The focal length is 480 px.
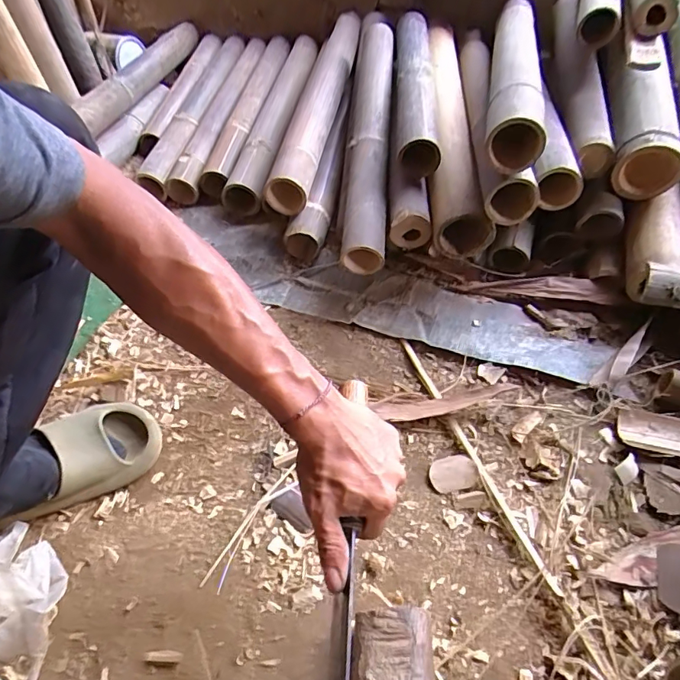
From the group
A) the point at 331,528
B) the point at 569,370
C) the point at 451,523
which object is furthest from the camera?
the point at 569,370

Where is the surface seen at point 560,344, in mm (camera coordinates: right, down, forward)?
(301, 6, 664)

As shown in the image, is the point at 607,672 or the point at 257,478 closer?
the point at 607,672

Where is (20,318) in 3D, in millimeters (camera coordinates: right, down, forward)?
(-269, -18, 394)

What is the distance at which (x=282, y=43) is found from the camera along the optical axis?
1.087 metres

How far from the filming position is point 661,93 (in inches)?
26.81

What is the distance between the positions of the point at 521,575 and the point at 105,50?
1.312 m

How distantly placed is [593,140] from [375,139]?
30.6cm

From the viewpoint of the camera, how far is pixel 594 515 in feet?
1.718

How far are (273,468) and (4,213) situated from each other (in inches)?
15.64

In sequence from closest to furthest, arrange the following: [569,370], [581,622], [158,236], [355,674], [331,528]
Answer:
[158,236] < [331,528] < [355,674] < [581,622] < [569,370]

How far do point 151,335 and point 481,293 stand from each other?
49.4cm

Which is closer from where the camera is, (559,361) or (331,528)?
(331,528)

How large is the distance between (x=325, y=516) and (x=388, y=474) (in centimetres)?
5.9

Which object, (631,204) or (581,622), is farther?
(631,204)

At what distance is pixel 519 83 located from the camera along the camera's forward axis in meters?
0.612

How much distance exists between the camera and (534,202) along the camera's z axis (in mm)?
596

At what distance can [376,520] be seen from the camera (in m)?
0.368

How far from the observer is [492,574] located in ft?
1.634

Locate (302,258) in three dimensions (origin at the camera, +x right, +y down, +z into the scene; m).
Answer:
(-0.059, -0.128, 0.756)

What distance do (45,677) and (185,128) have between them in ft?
2.881

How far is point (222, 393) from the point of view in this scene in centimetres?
64.1

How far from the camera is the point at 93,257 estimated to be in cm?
32.2
